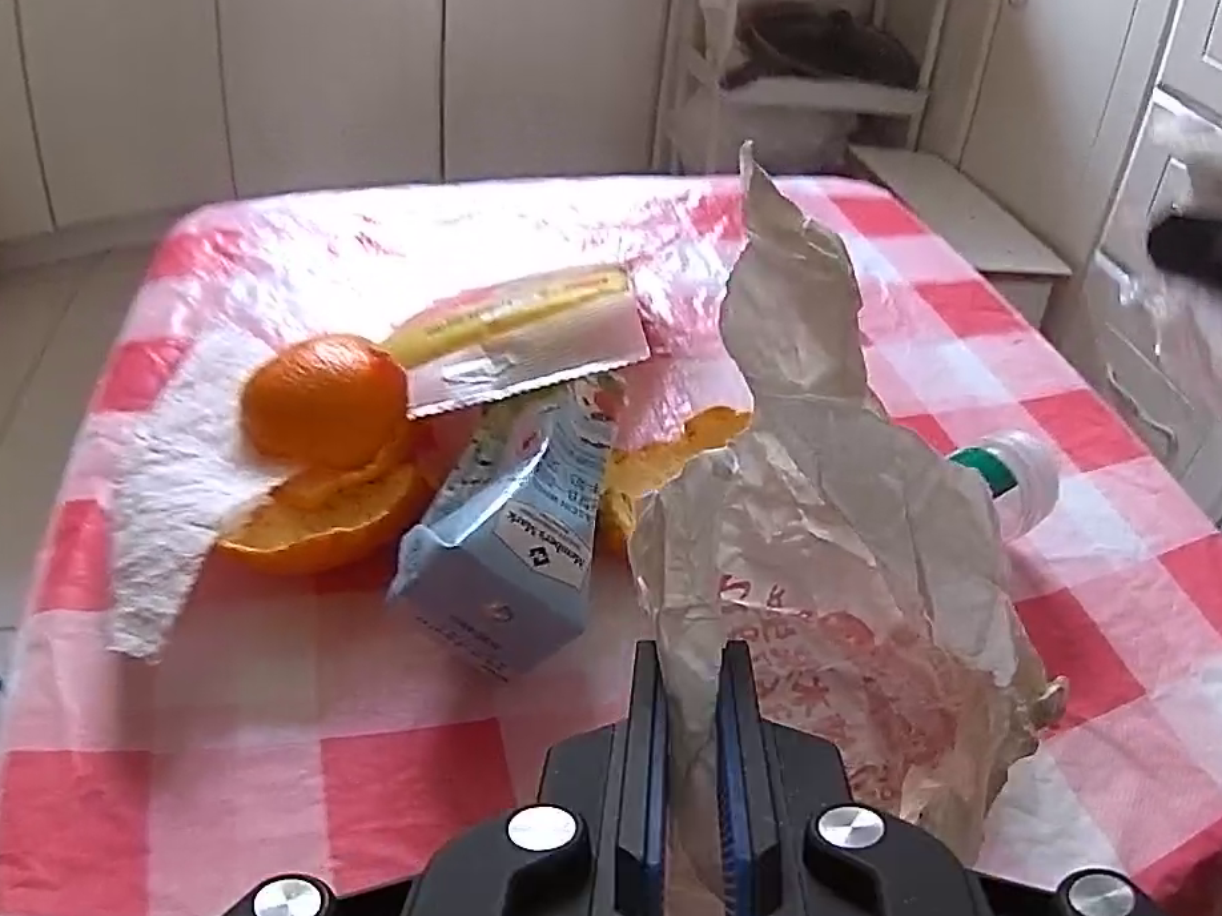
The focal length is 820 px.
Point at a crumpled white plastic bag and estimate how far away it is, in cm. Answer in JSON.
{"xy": [817, 527], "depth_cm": 13.8}
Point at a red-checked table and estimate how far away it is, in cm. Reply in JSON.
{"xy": [418, 794], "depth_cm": 20.6}
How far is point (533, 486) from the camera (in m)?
0.222
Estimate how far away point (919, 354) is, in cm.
41.0
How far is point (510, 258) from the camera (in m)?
0.428
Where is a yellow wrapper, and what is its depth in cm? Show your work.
Pixel: (525, 341)
Edge pixels: (404, 367), (637, 304)
Size in the image = √((637 − 404)² + (367 − 304)²) = 241 px
True size ≈ 7.8 cm
Distance = focal length × true size ÷ size in the image = 820 × 7.8 ÷ 241 = 26.5 cm
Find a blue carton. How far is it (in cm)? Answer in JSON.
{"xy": [505, 567], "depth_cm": 20.7}
